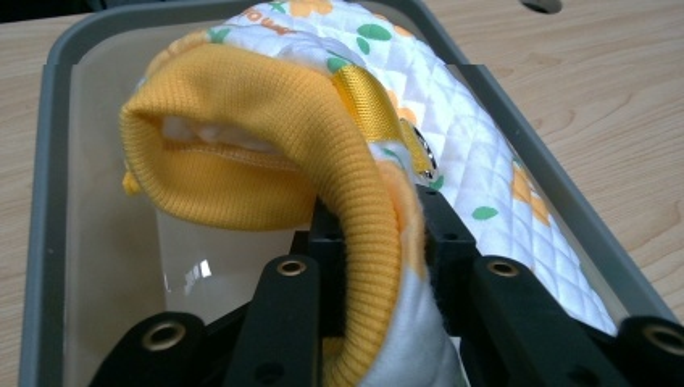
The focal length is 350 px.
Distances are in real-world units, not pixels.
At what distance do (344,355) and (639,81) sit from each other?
0.40 meters

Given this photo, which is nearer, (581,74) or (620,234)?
(620,234)

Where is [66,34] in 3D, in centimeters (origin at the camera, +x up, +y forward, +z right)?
(7.7, 16.8, -13.3)

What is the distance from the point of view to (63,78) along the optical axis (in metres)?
0.16

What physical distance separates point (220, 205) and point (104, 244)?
7.4 centimetres

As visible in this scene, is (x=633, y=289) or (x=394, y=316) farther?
(x=633, y=289)

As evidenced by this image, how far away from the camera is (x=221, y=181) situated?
11.6cm

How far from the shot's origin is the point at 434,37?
19.7 cm

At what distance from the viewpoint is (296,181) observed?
0.386 feet

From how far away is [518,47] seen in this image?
33.4 centimetres

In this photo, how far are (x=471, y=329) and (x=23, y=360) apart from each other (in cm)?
12.2

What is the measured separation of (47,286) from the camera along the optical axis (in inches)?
4.35

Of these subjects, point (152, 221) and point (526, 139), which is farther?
point (152, 221)

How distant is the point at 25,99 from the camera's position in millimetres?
246

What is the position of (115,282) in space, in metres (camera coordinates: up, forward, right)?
(-0.038, 0.150, -0.098)

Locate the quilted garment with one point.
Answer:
[484, 162]

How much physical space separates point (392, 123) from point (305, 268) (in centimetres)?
5.1

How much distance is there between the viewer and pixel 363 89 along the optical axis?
0.10 meters
